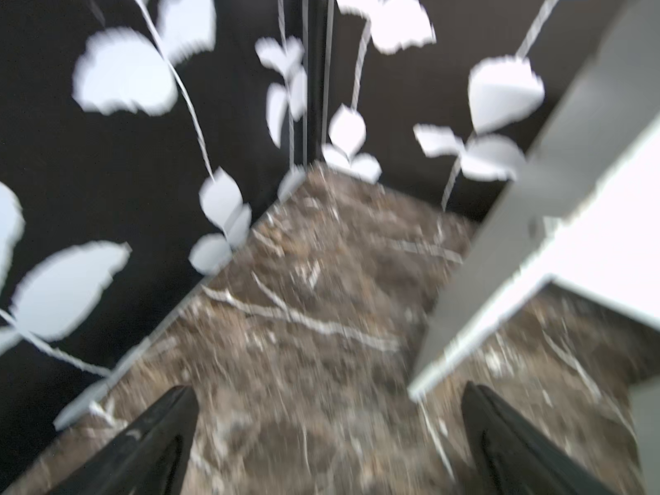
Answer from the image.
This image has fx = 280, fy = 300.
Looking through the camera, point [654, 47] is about 4.8 in away.
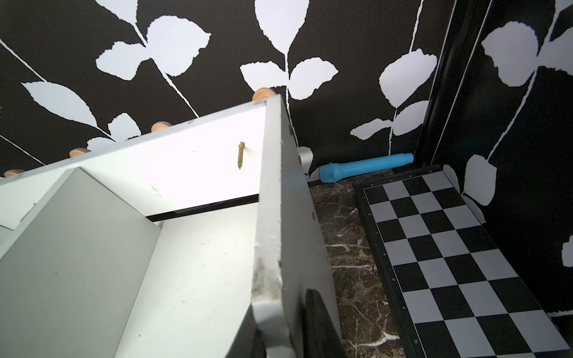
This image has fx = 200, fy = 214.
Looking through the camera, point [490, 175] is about 13.4 in away.
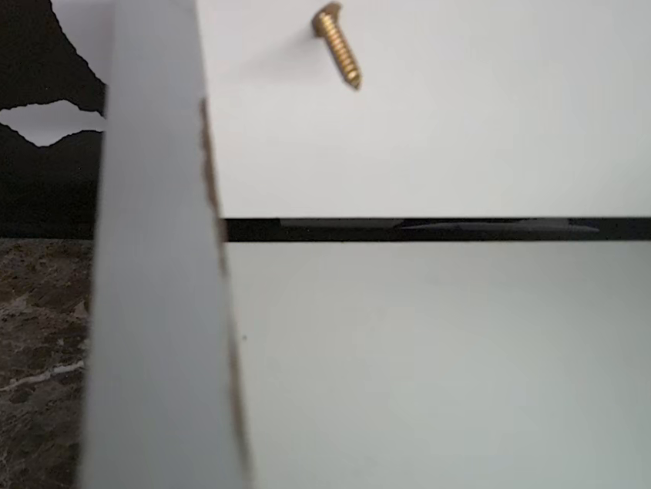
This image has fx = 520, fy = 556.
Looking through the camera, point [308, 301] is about 6.3 in away.
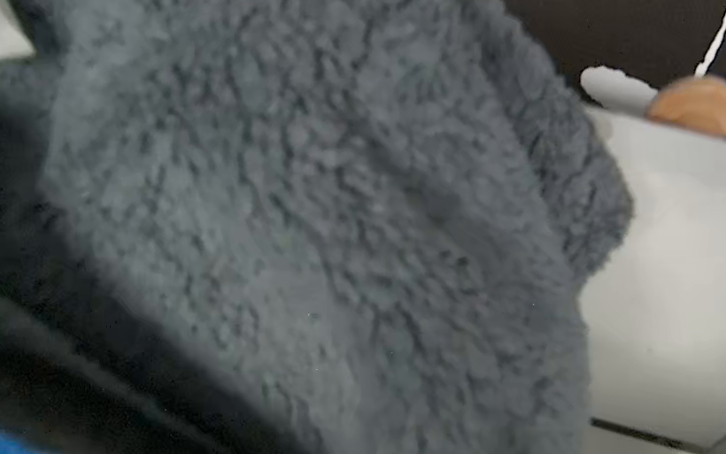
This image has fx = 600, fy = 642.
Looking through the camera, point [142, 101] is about 2.9 in away.
